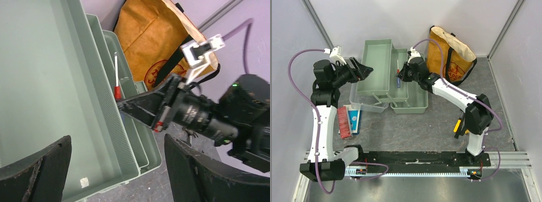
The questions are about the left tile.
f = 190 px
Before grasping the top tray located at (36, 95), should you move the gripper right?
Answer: No.
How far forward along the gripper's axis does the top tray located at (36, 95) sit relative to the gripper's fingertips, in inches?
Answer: 4.4 in.
